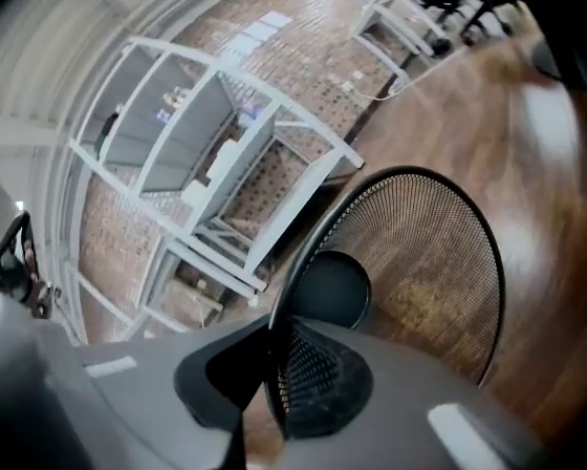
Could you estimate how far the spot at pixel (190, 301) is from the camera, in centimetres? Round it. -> ~153 centimetres
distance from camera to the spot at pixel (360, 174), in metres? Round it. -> ~0.78 metres
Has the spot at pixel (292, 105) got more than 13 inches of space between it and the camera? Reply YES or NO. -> YES
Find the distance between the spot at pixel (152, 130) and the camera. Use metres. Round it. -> ~0.85 metres
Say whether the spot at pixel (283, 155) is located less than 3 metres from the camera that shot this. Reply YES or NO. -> YES
